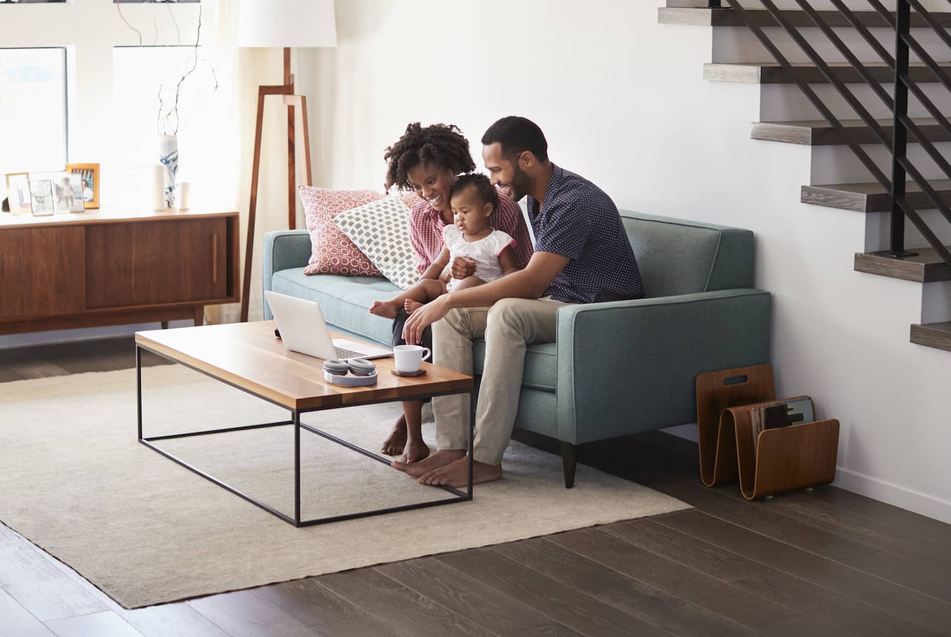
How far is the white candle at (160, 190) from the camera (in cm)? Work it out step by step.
Endpoints: (159, 164), (159, 211)
Actual size: about 21.6 cm
Size in the image = 211 - 164 = 47 px
Focal length: about 1240 px
Distance = focal length * actual size / size in the image = 1240 * 21.6 / 47 = 569.9 cm
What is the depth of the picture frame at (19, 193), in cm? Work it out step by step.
Endpoints: (15, 172), (18, 214)
Actual size: about 18.0 cm
Size in the image = sqrt((18 - 15)^2 + (214 - 172)^2) = 42 px
Distance = focal length * actual size / size in the image = 1240 * 18.0 / 42 = 531.4 cm
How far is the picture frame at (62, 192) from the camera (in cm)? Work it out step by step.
Endpoints: (61, 172), (64, 213)
Actual size: about 18.2 cm
Size in the image = sqrt((64 - 61)^2 + (213 - 172)^2) = 41 px
Distance = focal length * actual size / size in the image = 1240 * 18.2 / 41 = 550.4 cm
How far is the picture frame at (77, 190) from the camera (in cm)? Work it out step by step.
Endpoints: (75, 173), (77, 212)
Actual size: about 17.1 cm
Size in the image = sqrt((77 - 75)^2 + (212 - 173)^2) = 39 px
Distance = focal length * actual size / size in the image = 1240 * 17.1 / 39 = 543.7 cm
